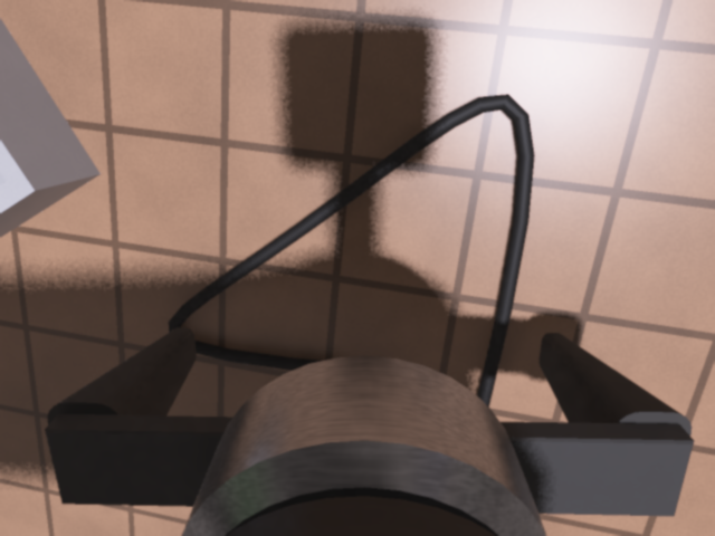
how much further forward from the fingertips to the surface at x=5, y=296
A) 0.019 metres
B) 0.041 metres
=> B
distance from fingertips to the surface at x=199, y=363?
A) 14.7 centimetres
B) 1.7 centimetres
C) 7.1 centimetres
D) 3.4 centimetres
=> C
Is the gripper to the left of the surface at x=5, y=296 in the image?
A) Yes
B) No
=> B
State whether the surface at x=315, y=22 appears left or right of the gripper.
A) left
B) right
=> A
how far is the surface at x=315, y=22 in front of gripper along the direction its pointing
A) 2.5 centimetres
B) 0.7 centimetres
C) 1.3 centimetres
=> A
